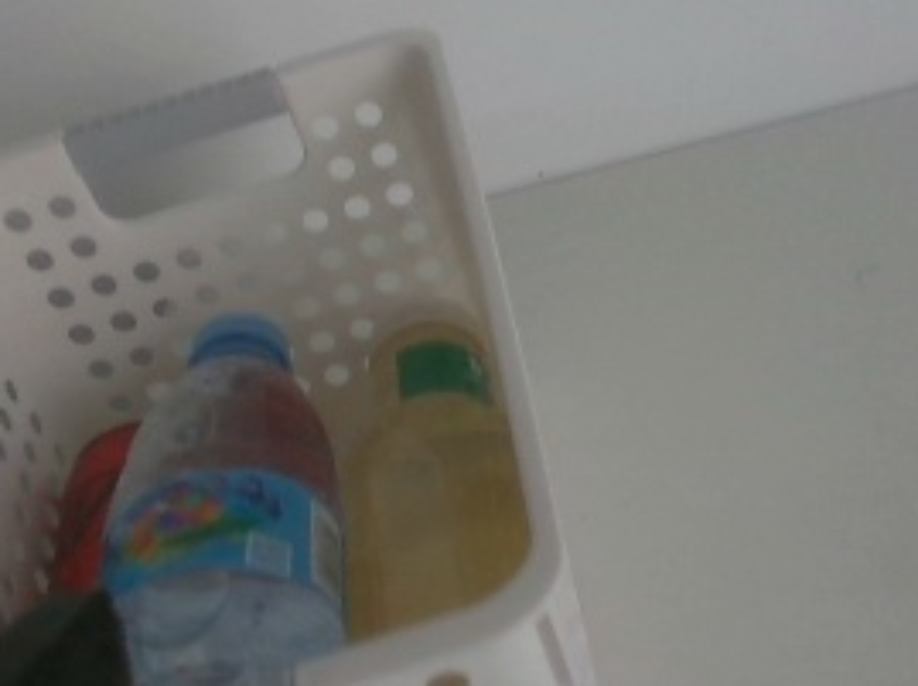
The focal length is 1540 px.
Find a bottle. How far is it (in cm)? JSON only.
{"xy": [223, 520], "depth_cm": 39.9}
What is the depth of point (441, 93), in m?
0.464
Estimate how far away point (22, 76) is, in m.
0.628
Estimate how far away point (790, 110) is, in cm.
67.4
